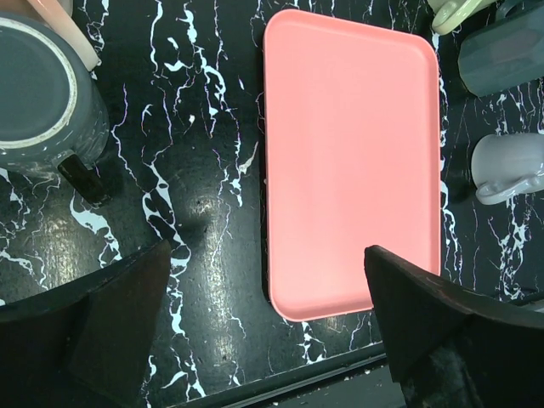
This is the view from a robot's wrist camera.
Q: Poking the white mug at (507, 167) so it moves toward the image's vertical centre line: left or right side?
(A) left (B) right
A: (B)
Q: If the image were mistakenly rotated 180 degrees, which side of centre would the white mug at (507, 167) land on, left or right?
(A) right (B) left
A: (B)
